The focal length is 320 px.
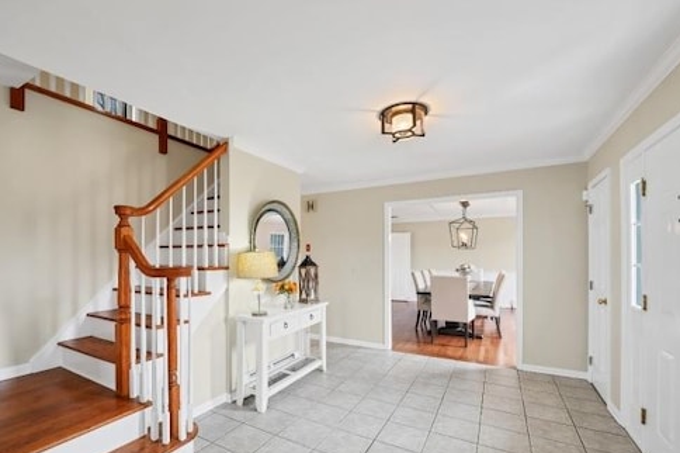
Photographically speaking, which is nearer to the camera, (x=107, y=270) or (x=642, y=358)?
(x=642, y=358)

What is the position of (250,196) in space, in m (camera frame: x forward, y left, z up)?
(3.18, 0.92, 0.29)

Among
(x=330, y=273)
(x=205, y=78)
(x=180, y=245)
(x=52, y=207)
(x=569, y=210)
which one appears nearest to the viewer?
(x=205, y=78)

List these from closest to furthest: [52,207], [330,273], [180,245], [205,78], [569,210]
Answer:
[205,78] < [52,207] < [180,245] < [569,210] < [330,273]

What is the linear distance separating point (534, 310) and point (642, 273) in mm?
1663

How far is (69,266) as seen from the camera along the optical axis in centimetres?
253

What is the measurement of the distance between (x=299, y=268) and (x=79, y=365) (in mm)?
2369

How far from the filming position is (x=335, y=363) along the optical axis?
385cm

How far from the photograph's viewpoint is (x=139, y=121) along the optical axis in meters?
3.20

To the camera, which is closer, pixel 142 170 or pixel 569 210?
pixel 142 170

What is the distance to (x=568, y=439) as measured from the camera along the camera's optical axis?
240 cm

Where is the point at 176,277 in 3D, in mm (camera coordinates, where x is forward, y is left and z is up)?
(1799, 985, -310)

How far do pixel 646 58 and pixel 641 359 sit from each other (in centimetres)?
187

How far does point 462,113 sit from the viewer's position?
8.85ft

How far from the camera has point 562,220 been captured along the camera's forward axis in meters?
3.86

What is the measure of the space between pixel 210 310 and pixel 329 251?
2.56 metres

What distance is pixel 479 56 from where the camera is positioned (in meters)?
1.96

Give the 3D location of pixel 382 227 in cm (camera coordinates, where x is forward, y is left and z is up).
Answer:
(472, -56, -4)

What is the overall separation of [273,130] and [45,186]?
1.95 metres

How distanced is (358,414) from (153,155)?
129 inches

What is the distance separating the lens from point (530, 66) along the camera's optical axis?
210 cm

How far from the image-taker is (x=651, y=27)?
1836 mm

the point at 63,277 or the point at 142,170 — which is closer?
the point at 63,277
